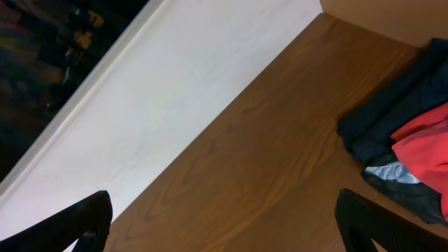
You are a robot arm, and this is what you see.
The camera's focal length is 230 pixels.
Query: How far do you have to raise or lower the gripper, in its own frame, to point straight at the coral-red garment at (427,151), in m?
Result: Down: 0.103 m.
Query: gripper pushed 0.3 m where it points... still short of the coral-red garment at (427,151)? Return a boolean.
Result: False
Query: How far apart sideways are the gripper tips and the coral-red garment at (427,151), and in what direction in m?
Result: Right: 0.304 m.
